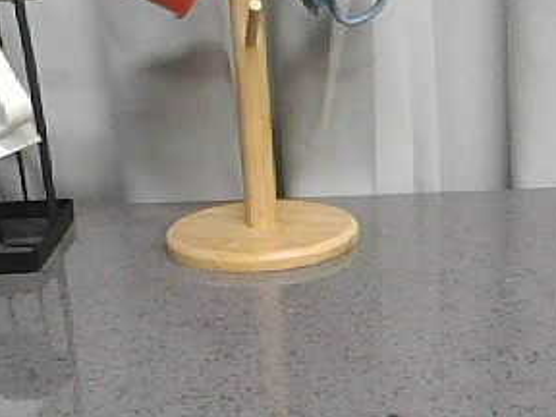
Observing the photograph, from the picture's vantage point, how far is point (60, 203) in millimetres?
764

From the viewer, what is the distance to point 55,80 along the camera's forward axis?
0.781 m

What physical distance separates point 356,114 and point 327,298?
23.5 cm

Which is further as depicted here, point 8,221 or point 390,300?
point 8,221

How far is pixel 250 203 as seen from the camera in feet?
2.151

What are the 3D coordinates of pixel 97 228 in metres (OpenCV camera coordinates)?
(-0.131, 0.015, 0.716)

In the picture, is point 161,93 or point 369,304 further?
point 161,93

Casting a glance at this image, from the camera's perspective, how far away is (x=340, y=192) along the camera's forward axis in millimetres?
763

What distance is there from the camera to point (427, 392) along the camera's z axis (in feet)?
1.401

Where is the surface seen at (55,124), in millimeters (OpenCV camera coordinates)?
(-176, -66, 788)

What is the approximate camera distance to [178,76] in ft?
2.508

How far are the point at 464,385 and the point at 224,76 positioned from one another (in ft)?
1.318

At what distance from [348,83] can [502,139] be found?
13.1 centimetres

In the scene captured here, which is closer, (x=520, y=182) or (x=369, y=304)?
(x=369, y=304)

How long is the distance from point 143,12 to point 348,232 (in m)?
0.251

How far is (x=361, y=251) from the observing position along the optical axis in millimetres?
622

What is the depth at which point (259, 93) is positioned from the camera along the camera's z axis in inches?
24.91

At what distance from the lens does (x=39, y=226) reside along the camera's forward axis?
0.721 m

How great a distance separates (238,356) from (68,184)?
364mm

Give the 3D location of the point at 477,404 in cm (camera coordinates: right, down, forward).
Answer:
(8.9, 8.7, 41.3)

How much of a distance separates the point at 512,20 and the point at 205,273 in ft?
1.012
